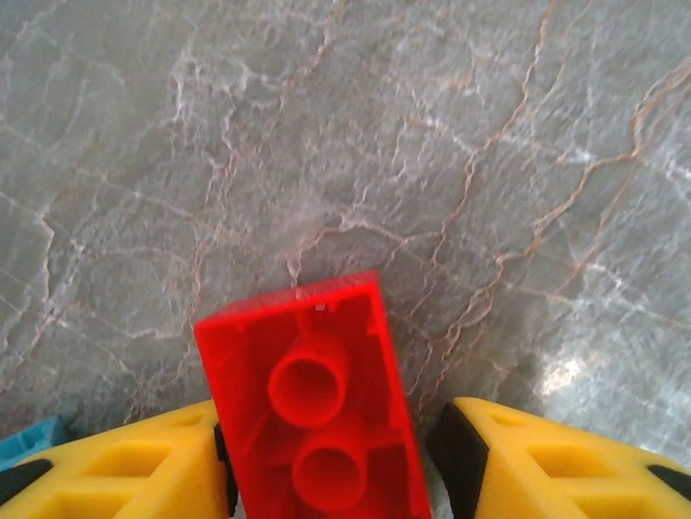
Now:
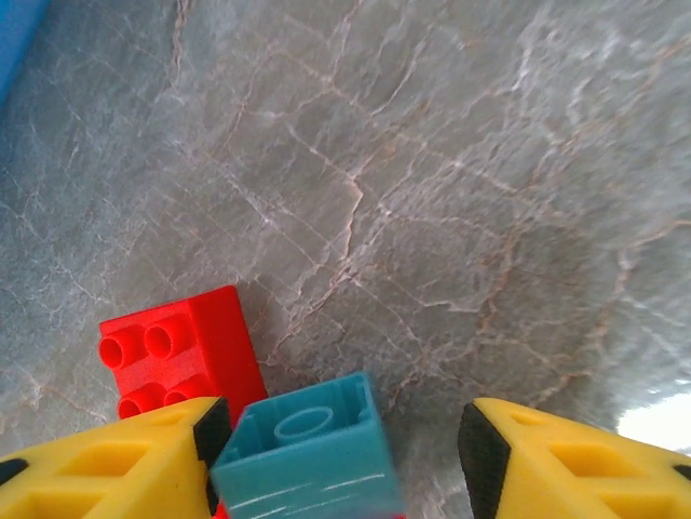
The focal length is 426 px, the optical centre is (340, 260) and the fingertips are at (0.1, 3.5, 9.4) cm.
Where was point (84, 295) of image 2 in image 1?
out of view
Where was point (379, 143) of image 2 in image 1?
[62, 179]
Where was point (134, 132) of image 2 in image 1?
out of view
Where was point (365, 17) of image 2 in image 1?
[26, 54]
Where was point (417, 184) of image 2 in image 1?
[104, 217]
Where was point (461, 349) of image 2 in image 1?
[173, 375]
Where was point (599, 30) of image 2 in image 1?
[235, 65]
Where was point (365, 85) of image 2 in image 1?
[38, 122]
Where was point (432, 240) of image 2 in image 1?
[127, 271]
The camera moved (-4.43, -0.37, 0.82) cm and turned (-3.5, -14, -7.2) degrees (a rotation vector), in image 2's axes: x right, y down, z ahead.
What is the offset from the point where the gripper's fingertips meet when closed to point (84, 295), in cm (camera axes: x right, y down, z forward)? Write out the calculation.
In image 1: out of view, so can't triangulate
Depth ≈ 13.8 cm
Right of the camera = (x − centre x) × depth / focal length = (84 − 340) × 13.8 / 426 = -8.3 cm
Down from the camera = (y − centre y) × depth / focal length = (295 − 260) × 13.8 / 426 = 1.1 cm
From the fingertips = (right, down, depth) − fingertips = (-8.3, 1.1, 13.8) − (0.1, 3.5, 9.4) = (-8.4, -2.4, 4.4) cm
Is that point where the fingertips would close? no
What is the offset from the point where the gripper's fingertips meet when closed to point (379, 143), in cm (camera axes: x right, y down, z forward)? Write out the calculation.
In image 1: (62, 179)
Lens distortion: small
With the camera's turn undone = (62, 179) rotated by (3.5, 14, 7.2) degrees = (201, 137)
Disparity in x = 201 − 379 = -178 px
Pixels from centre = 201 − 340 = -139 px
Depth = (focal length × move right − pixels from centre × move ahead) / disparity = (426 × (-4.43) − (-139) × 0.82) / (-178) = (-1887.18 − (-113.98)) / (-178) = -1773.2 / (-178) = 10.0 cm
Right of the camera = (x − centre x) × depth / focal length = (379 − 340) × 10.0 / 426 = 0.9 cm
Down from the camera = (y − centre y) × depth / focal length = (143 − 260) × 10.0 / 426 = -2.7 cm
From the fingertips = (right, down, depth) − fingertips = (0.9, -2.7, 10.0) − (0.1, 3.5, 9.4) = (0.8, -6.2, 0.6) cm
Is that point where the fingertips would close? no
